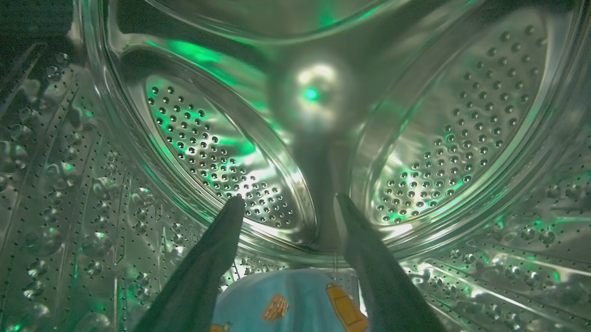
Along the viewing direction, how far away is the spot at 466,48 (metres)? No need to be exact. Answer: 0.19 m
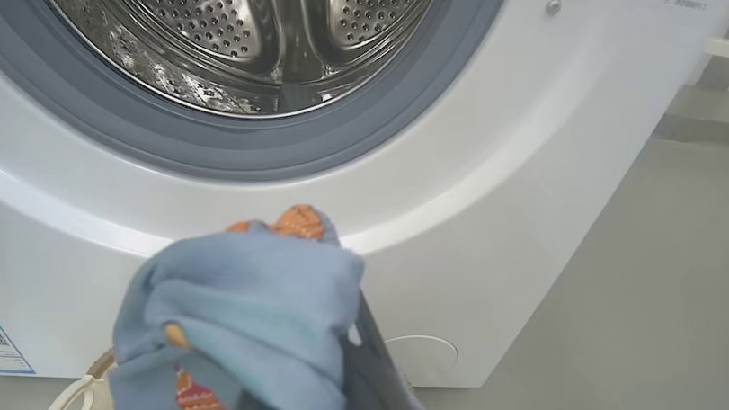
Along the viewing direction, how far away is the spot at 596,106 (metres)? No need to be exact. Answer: 0.29 m
